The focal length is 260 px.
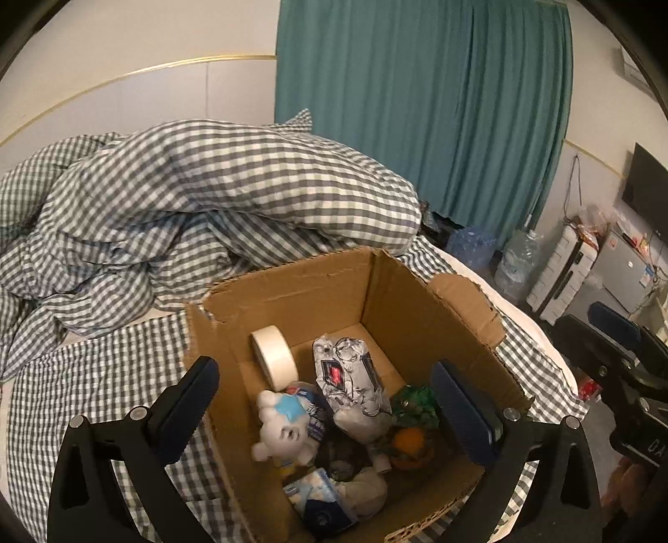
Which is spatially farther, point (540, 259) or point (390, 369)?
point (540, 259)

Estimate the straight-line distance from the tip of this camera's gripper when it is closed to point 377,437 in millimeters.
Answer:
162

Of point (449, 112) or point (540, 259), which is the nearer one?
point (540, 259)

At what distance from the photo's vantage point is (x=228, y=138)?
276mm

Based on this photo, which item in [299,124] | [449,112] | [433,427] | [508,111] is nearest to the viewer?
[433,427]

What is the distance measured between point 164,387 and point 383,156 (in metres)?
1.845

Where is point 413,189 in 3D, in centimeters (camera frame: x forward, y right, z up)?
(42.0, 16.0, 17.2)

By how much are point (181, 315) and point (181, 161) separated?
0.266 metres

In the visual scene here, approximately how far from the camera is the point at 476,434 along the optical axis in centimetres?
6.5

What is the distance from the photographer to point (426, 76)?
1.290 meters

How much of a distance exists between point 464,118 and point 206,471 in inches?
98.23

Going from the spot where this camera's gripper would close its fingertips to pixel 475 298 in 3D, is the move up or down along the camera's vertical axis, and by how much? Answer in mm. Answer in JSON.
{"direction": "up", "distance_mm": 21}

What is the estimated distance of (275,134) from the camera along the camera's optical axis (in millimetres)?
305

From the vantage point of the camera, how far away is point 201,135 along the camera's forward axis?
0.264m

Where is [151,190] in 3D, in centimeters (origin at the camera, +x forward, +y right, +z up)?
(29.0, -24.7, 13.6)

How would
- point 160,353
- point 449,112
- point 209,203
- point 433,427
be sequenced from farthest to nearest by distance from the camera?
point 449,112
point 160,353
point 209,203
point 433,427

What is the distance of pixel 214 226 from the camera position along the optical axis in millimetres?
379

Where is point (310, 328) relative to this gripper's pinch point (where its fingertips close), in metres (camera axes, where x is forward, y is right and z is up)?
(0.245, -0.019, -0.027)

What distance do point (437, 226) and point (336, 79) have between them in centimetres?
140.4

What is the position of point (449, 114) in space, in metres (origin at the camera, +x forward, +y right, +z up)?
(1.577, 1.028, 1.401)

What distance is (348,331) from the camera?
0.410m

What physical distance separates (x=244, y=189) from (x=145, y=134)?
0.597 ft

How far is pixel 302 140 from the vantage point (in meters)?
0.331

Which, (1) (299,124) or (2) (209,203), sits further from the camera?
(1) (299,124)

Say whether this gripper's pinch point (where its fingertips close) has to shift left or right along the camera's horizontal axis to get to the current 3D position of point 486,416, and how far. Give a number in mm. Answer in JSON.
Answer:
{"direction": "right", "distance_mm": 55}

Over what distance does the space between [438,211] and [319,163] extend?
7.468 feet

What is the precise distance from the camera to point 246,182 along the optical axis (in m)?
0.285
